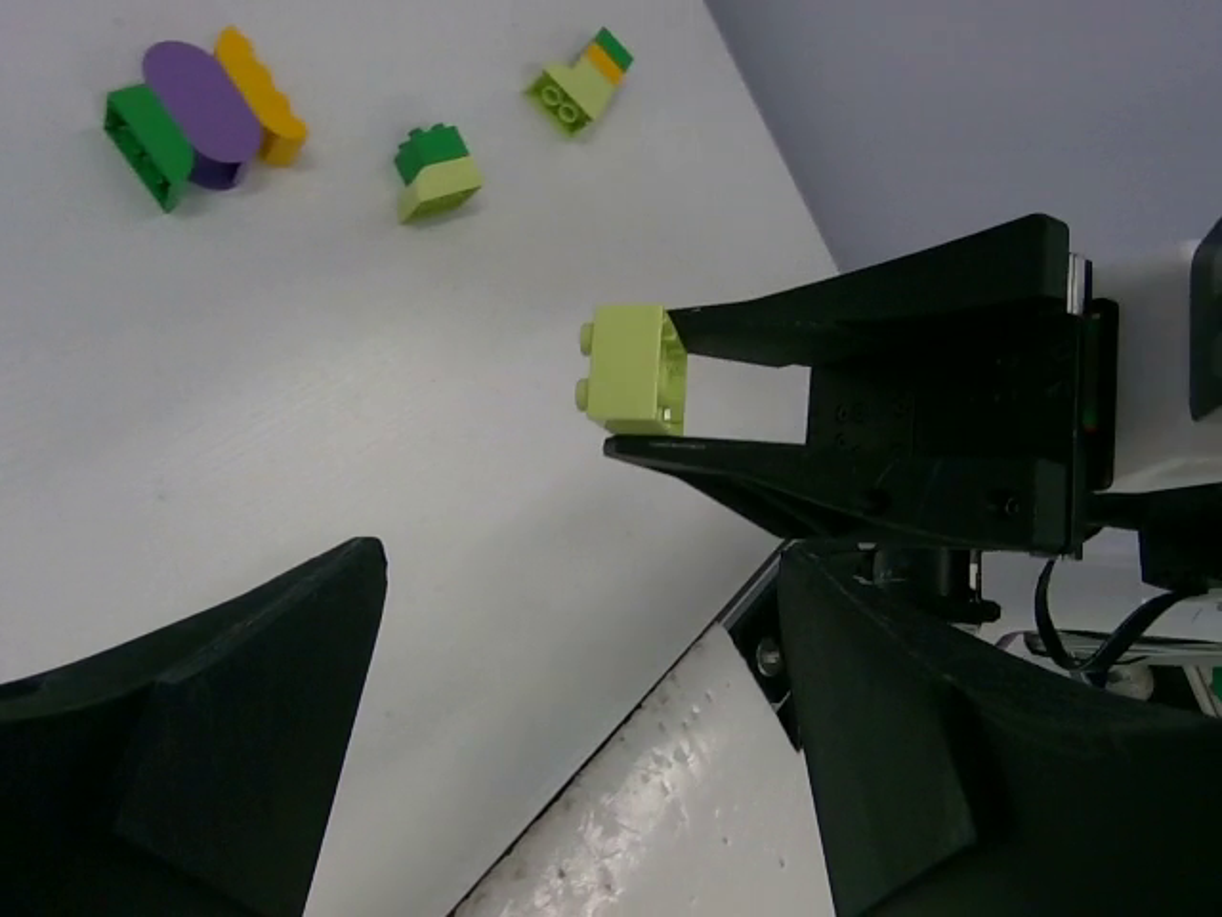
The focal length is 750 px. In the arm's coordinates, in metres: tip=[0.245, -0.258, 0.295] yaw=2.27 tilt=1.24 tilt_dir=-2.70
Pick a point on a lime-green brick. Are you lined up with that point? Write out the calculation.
Lime-green brick: pixel (634, 392)
Spot straight below the gripper: (253, 624)
Error right in the image ~ 0.035 m
Error up in the image ~ 0.051 m
Image right, in the arm's axes = (cos(yaw), sin(yaw)) = (cos(2.27), sin(2.27)) = (-0.644, 0.765)
Image up, in the arm's axes = (-sin(yaw), cos(yaw)) = (-0.765, -0.644)
Move = error right * image right + error up * image up = 0.035 * (-0.644, 0.765) + 0.051 * (-0.765, -0.644) = (-0.062, -0.006) m
Goal = tip + move = (0.245, -0.258) + (-0.062, -0.006) = (0.183, -0.264) m
Distance to move = sqrt((-0.062)**2 + (-0.006)**2) = 0.062 m
Lined up (within 0.02 m)? 0.062 >= 0.02, so no
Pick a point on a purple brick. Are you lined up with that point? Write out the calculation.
Purple brick: pixel (184, 75)
Spot straight below the gripper: (253, 624)
Error right in the image ~ -0.073 m
Error up in the image ~ 0.255 m
Image right, in the arm's axes = (cos(yaw), sin(yaw)) = (cos(2.27), sin(2.27)) = (-0.644, 0.765)
Image up, in the arm's axes = (-sin(yaw), cos(yaw)) = (-0.765, -0.644)
Move = error right * image right + error up * image up = -0.073 * (-0.644, 0.765) + 0.255 * (-0.765, -0.644) = (-0.148, -0.220) m
Goal = tip + move = (0.245, -0.258) + (-0.148, -0.220) = (0.097, -0.478) m
Distance to move = sqrt((-0.148)**2 + (-0.220)**2) = 0.265 m
Lined up (within 0.02 m)? 0.265 >= 0.02, so no
